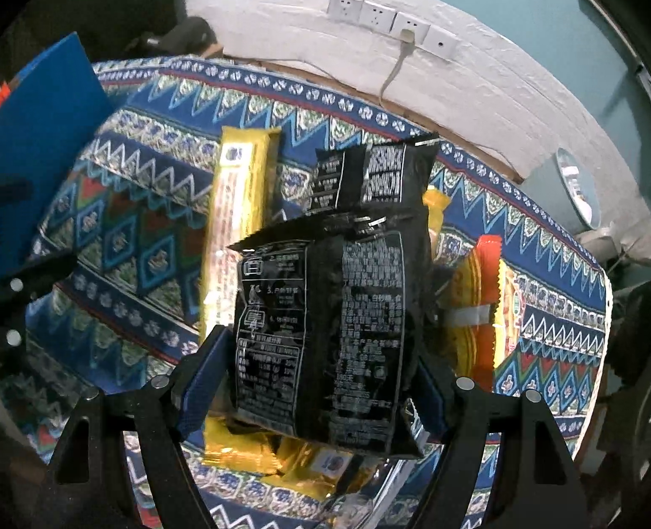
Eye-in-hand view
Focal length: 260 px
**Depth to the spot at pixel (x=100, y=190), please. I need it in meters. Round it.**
I'd say 0.13 meters.

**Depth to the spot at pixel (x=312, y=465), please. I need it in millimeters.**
Roughly 107 millimeters from the viewpoint.

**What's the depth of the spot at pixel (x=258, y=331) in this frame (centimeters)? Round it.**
The depth is 10 centimeters.

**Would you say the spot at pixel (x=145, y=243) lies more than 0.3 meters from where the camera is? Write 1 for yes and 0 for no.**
0

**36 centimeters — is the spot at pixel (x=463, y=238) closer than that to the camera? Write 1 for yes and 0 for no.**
1

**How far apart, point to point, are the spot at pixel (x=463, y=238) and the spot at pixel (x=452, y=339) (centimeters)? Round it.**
Roughly 9 centimeters.

